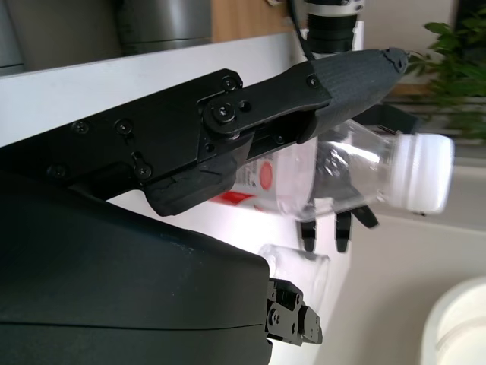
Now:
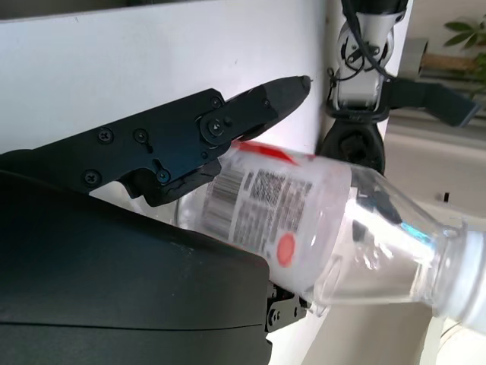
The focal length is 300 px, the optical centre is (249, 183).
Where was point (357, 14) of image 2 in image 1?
[313, 53]
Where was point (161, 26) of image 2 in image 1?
[163, 69]
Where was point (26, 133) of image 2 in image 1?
hidden
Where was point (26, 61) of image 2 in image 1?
[72, 99]
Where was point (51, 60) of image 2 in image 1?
[88, 97]
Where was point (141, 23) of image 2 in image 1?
[149, 68]
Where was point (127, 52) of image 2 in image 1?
[140, 90]
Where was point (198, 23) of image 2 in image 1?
[190, 66]
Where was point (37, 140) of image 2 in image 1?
hidden
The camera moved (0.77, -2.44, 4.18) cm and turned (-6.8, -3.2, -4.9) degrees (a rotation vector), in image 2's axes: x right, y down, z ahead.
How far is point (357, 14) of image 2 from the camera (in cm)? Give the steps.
Match in image 1: (313, 53)
Lens distortion: small
Without the rotation = (313, 53) rotated by (6.8, 3.2, 4.9) degrees = (349, 13)
Shift in x = 349 - 357 = -8 px, too small to triangulate
Depth ≈ 29.1 cm
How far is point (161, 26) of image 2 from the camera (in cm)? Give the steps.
Match in image 1: (163, 69)
Lens distortion: small
Without the rotation = (163, 69) rotated by (6.8, 3.2, 4.9) degrees = (189, 21)
Shift in x = 189 - 161 = 28 px
Pixels from centre = 189 - 249 = -60 px
Depth = (focal length × move right - pixels from centre × move ahead) / shift = (300 × 0.77 - (-60) × 4.18) / 28 = (231 - (-250.8)) / 28 = 481.8 / 28 = 17.2 cm
